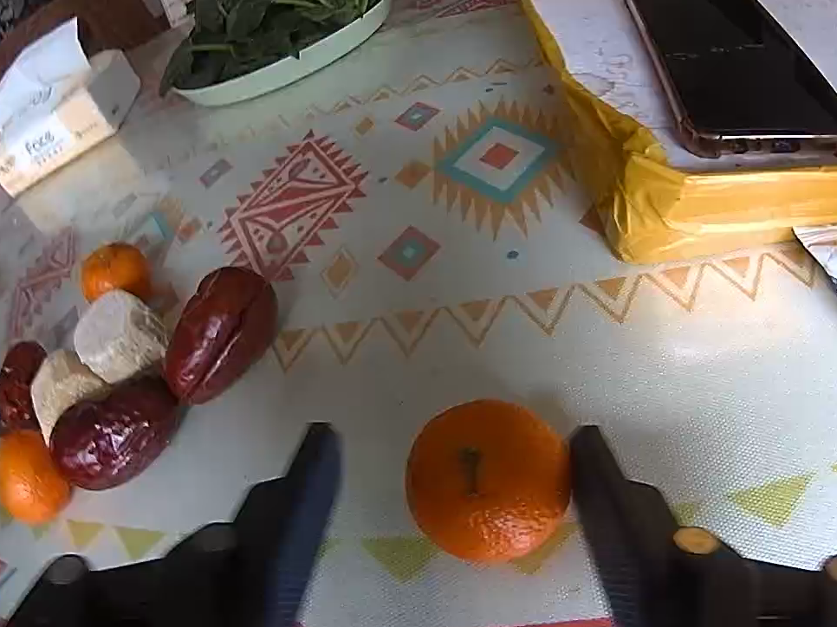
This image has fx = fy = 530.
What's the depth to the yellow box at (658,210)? 5.0 inches.
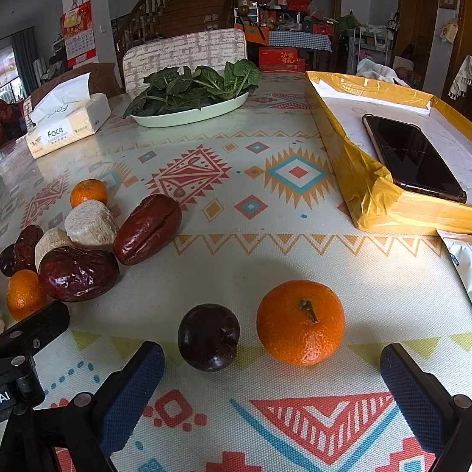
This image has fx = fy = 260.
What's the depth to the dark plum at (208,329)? 3.9 inches.
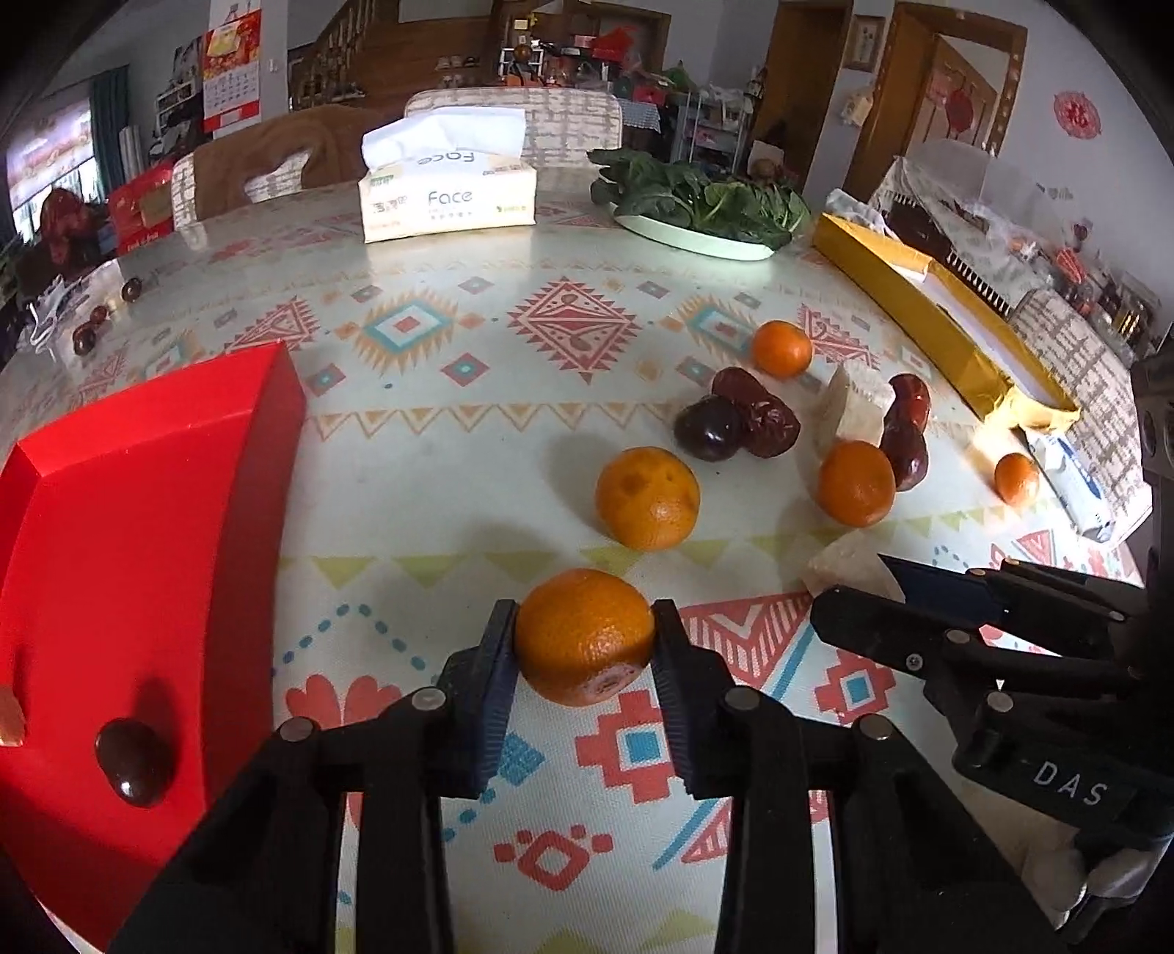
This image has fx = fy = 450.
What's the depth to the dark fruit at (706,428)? 6.3 inches.
